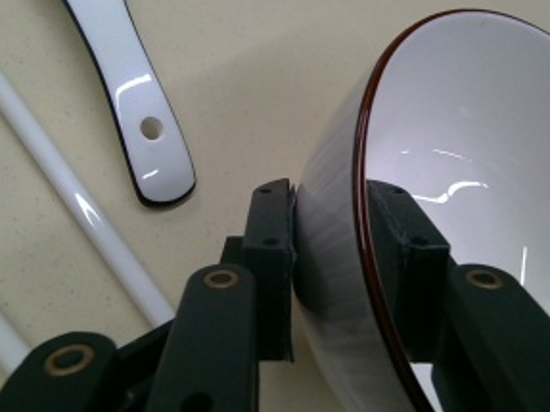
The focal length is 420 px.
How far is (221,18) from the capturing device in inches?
5.86

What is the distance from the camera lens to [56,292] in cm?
10.3

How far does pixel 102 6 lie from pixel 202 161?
0.167ft

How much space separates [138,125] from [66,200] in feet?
0.09

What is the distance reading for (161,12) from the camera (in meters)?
0.14

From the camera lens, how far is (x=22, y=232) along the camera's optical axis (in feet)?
0.34

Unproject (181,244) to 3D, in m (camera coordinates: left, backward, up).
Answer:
(0.027, -0.119, -0.011)

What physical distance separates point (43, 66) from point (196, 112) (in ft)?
0.14

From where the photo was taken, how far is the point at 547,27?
247 mm

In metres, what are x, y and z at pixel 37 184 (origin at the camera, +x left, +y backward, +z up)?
(0.061, -0.108, 0.005)

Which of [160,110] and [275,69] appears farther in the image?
[275,69]

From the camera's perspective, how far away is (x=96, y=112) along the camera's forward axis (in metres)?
0.12

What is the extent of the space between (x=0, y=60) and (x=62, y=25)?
0.067 feet

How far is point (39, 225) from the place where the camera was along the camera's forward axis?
0.11 meters

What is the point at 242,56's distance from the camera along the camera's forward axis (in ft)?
0.48

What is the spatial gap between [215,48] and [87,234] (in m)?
0.08

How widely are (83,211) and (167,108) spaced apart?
36 millimetres

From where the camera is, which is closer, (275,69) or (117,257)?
(117,257)

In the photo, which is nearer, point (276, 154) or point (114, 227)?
point (114, 227)

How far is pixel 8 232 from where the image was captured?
0.337 ft

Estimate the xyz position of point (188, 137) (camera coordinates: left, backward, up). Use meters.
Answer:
(0.027, -0.130, 0.021)
